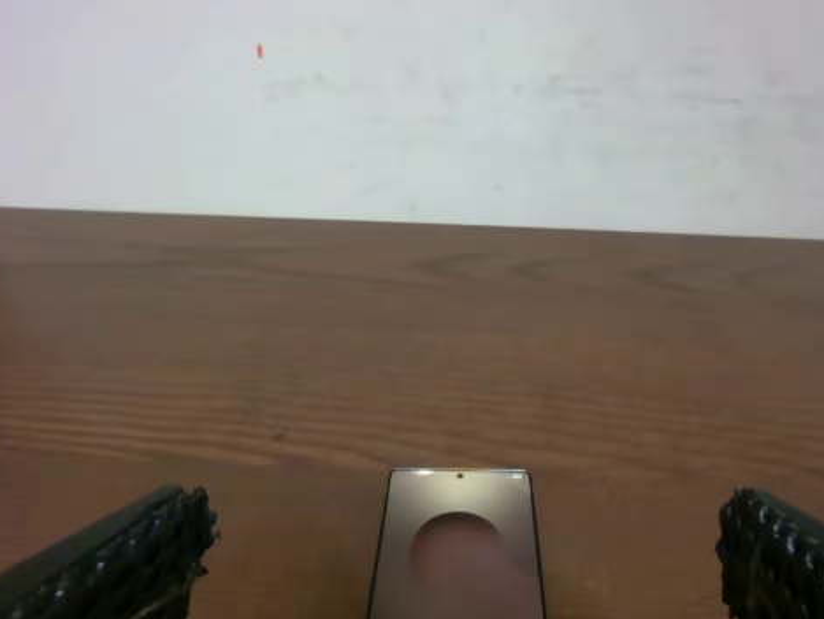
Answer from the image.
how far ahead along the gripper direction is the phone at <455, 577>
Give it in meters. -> The phone at <455, 577> is 0.115 m ahead.
